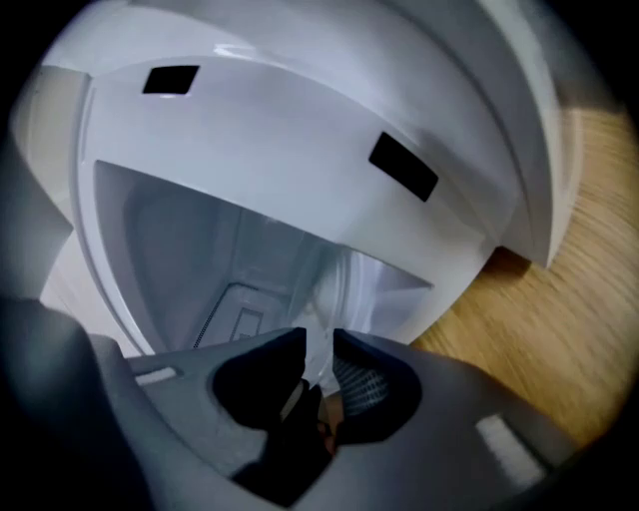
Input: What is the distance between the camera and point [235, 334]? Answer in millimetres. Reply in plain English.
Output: Relative to the camera, point [235, 334] sits at a depth of 286 millimeters.
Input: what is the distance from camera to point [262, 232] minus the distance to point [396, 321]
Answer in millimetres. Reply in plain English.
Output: The depth gap between point [396, 321] and the farther point [262, 232] is 245 millimeters.
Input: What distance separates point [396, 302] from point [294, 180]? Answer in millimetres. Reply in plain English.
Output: Taking depth into account, point [396, 302] and point [294, 180] are 90 millimeters apart.
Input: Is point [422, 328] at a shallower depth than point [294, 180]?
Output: No.
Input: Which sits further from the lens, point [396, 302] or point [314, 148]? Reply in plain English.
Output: Between point [396, 302] and point [314, 148], the one that lies farther from the camera is point [396, 302].
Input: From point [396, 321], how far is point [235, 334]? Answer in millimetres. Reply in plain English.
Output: In the real scene, point [396, 321] and point [235, 334] are separated by 340 millimeters, point to point.
